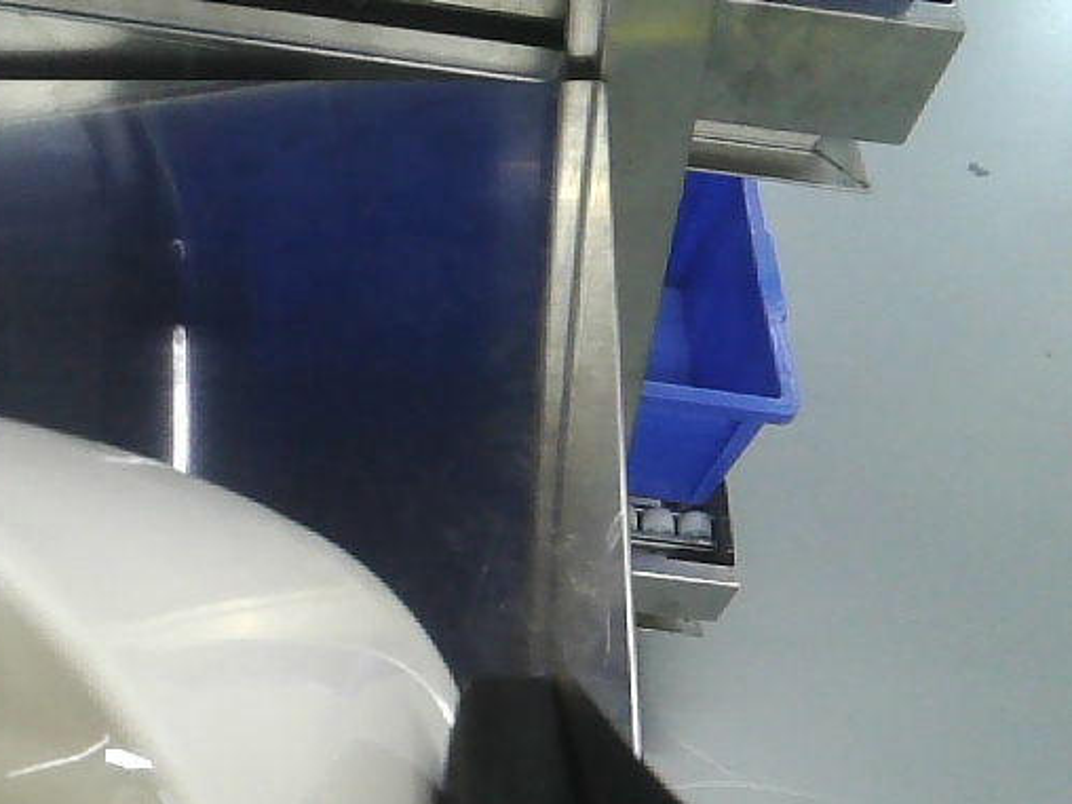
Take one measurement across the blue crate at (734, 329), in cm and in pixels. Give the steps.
Real size ≈ 27.5 cm
Edge pixels: (700, 502), (759, 206)
Size in the image = √((759 - 700)² + (502 - 206)²) = 302 px
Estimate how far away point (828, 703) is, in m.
1.021
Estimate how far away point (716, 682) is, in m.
1.036
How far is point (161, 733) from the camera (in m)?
0.075
